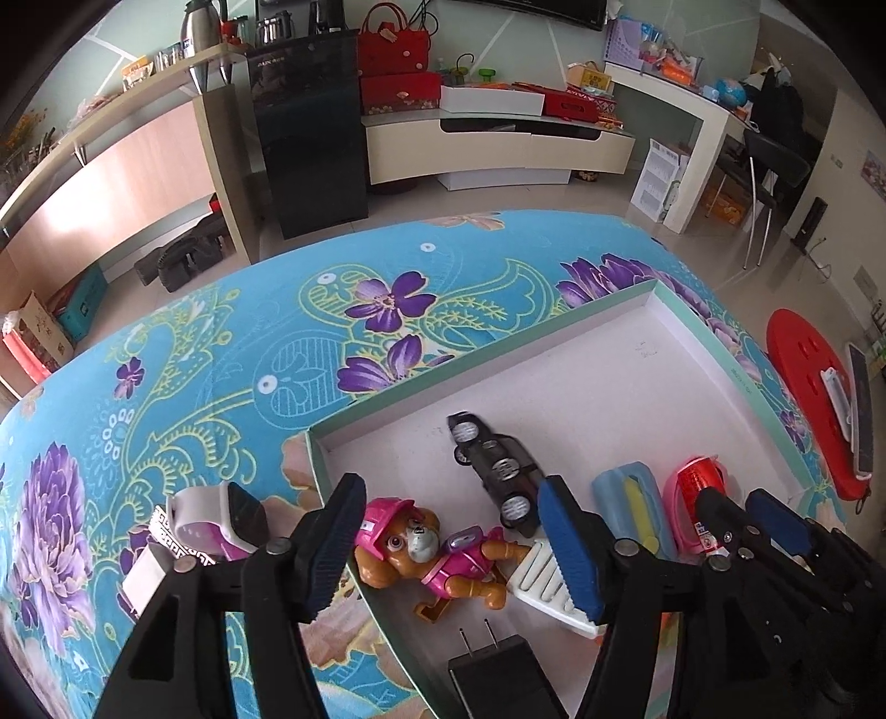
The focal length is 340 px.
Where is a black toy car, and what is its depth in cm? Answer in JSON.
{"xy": [509, 473], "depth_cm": 15.4}
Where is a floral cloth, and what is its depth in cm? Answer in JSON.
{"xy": [210, 390], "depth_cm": 20.3}
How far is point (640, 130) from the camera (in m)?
1.403
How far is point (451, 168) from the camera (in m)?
1.085
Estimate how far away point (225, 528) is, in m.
0.122
